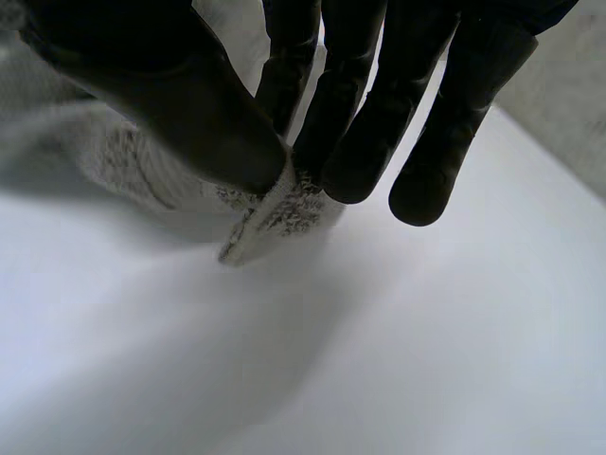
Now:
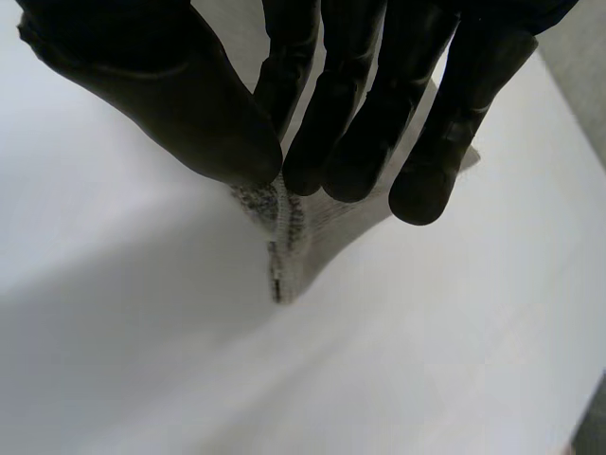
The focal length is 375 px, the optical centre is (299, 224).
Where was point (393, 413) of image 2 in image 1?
out of view
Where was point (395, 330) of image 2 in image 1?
out of view
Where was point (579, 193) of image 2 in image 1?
out of view
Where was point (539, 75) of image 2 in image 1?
[594, 207]
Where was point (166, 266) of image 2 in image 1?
out of view
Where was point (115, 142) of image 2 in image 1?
out of view
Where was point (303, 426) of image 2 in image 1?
out of view
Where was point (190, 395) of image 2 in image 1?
out of view
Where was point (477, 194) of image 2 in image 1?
out of view
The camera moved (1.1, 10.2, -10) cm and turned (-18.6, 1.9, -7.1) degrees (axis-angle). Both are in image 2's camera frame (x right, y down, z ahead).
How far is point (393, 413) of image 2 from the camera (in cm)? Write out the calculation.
Same point in image 1: out of view, so can't triangulate
Depth by eye ≈ 27.5 cm
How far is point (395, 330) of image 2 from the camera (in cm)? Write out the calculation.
Same point in image 1: out of view, so can't triangulate
Depth by eye ≈ 29.4 cm
